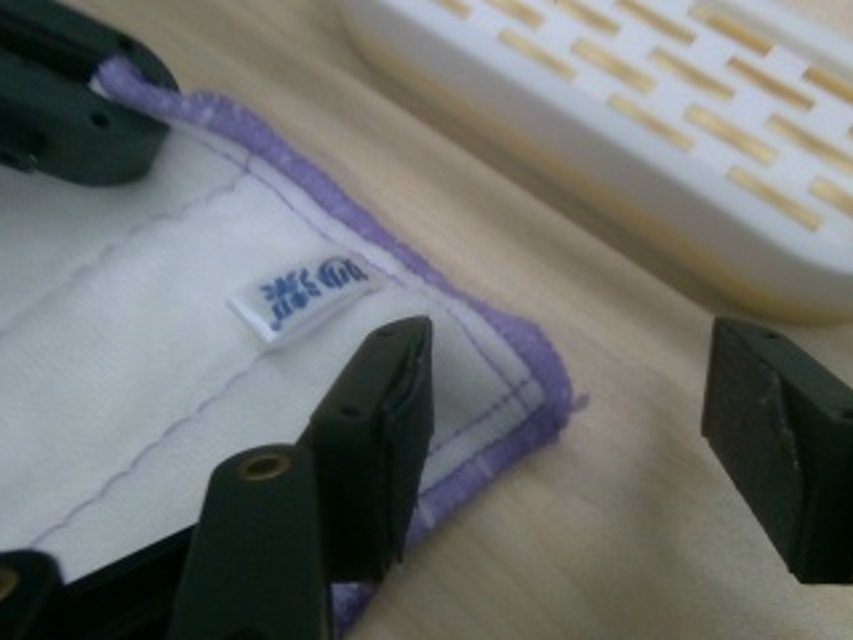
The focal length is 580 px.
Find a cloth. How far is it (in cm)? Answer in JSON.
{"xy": [123, 382], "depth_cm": 11.6}
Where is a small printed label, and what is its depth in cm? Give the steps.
Pixel: (283, 305)
Edge pixels: (248, 323), (365, 265)
Size in pixels = √((365 − 248)² + (323 − 265)²) = 131 px
Physical size ≈ 2.6 cm
Distance = focal length × physical size / size in pixels = 580 × 2.6 / 131 = 11.5 cm
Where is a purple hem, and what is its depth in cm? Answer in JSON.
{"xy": [203, 110], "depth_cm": 12.4}
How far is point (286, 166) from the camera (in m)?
0.131
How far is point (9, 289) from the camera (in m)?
0.122
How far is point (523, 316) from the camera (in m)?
0.126
